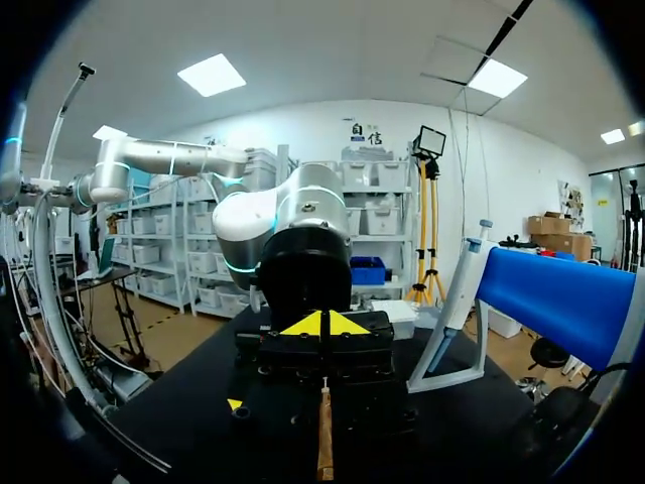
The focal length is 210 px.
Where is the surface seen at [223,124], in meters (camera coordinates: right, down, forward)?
(-1.471, -1.580, 2.459)

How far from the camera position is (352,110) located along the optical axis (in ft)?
7.471

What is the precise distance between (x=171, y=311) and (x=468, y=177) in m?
4.091

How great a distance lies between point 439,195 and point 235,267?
2.469 metres

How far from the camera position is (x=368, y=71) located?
1682 mm

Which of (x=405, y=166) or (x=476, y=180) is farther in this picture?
(x=476, y=180)

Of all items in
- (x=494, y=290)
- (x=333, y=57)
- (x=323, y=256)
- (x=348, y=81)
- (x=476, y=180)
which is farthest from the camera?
(x=476, y=180)

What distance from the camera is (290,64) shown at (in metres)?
1.571

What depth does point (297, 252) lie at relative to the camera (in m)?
0.130

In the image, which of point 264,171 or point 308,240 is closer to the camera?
point 308,240

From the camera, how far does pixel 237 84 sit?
1743 mm

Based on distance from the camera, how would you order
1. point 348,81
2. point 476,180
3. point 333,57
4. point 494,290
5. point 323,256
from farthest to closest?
point 476,180, point 348,81, point 333,57, point 494,290, point 323,256

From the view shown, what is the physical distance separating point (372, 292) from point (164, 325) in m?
2.372

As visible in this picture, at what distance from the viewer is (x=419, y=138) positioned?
55.71 inches

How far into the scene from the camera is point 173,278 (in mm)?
2399

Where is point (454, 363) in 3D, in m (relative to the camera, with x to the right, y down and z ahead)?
(0.276, 0.277, 0.339)

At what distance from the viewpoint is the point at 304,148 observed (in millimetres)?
2355

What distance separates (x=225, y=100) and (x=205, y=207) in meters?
1.405

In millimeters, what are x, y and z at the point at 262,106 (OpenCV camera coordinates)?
(-856, -1721, 2357)

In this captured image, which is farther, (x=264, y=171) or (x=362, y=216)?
(x=264, y=171)

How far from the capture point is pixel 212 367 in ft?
1.116

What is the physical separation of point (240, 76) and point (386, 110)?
5.759 ft

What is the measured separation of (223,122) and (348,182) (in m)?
2.109
